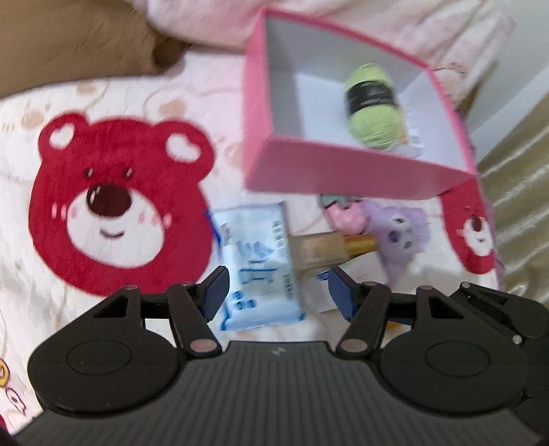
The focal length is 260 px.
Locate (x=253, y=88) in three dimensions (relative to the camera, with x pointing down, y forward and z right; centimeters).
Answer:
(-12.6, 23.3, -2.4)

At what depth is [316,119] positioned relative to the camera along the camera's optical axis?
329 mm

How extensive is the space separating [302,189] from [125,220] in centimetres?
19.1

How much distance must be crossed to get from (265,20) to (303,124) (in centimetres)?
14.9

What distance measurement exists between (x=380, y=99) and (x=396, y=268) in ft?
0.699

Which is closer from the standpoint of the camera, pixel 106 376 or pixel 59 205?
pixel 106 376

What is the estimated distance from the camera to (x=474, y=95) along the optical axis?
0.531m

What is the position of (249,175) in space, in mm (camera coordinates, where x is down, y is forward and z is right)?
(-38, 239, -26)

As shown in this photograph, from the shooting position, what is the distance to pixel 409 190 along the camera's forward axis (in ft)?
0.994

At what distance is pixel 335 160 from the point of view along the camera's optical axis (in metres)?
0.213

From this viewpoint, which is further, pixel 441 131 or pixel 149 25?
pixel 441 131

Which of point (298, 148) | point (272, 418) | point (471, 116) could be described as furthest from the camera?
point (471, 116)

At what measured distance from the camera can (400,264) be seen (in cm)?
27.9

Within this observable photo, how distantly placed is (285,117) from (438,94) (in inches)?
9.56

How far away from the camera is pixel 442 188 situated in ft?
0.984

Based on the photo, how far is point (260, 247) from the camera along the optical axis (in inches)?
9.75

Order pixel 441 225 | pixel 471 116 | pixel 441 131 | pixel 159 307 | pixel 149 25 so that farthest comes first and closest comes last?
pixel 471 116 → pixel 441 225 → pixel 441 131 → pixel 149 25 → pixel 159 307

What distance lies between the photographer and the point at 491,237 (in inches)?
15.11

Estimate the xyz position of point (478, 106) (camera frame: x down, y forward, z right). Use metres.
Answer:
(-0.384, 0.635, 0.708)

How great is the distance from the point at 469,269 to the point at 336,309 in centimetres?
27.5

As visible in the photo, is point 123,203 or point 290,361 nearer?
point 290,361

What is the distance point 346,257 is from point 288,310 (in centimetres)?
8.3

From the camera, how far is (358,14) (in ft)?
0.880
